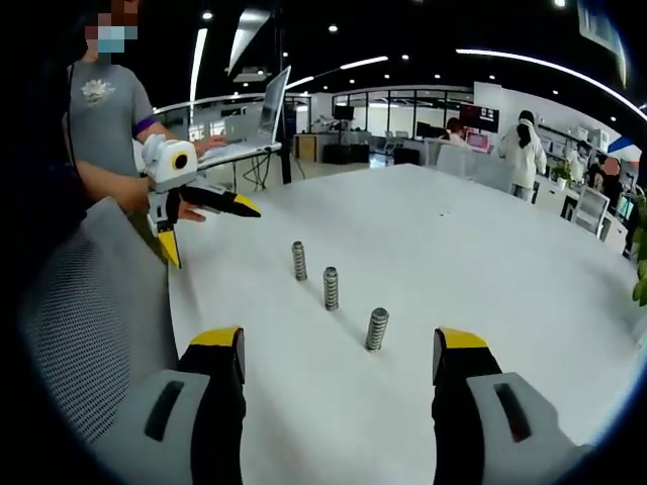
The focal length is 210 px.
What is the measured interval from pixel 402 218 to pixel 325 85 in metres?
6.153

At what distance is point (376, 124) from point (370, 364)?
603.4cm

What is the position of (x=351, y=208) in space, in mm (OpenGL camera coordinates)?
(50, 79, -543)

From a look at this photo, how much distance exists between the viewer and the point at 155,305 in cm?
23.0

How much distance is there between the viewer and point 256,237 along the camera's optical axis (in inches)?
16.19

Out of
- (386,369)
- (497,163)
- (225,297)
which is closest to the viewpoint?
(386,369)

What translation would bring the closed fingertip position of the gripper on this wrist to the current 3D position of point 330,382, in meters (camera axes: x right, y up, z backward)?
(-0.005, -0.071, -0.041)

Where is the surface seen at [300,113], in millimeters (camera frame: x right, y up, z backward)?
(-831, 3395, -5035)

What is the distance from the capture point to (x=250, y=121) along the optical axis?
4.149 metres

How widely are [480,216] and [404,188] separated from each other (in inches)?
11.56

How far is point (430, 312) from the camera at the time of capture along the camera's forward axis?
0.237m

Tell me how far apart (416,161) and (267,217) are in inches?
176.10

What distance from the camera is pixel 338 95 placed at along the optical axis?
5.020 meters

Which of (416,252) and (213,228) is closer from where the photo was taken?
(416,252)

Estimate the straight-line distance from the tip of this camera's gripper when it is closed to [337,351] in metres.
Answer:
0.090

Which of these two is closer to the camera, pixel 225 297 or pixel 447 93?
pixel 225 297

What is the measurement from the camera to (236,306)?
0.820 ft

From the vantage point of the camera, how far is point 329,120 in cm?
504.3

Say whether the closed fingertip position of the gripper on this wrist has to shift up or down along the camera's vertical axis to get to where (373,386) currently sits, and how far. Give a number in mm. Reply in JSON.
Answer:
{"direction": "down", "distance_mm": 73}

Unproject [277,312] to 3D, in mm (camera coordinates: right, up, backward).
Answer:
(-66, -89, -245)

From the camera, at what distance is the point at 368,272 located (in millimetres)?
314

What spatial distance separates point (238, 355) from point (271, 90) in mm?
826

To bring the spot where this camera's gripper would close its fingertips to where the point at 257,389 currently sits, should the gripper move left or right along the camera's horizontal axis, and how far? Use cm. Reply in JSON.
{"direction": "left", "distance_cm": 7.3}

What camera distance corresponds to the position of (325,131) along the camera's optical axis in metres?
4.966

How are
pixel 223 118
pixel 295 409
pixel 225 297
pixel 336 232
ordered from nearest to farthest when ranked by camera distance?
pixel 295 409 → pixel 225 297 → pixel 336 232 → pixel 223 118

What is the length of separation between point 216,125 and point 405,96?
4871 mm

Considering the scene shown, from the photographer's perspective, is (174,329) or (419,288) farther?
(419,288)
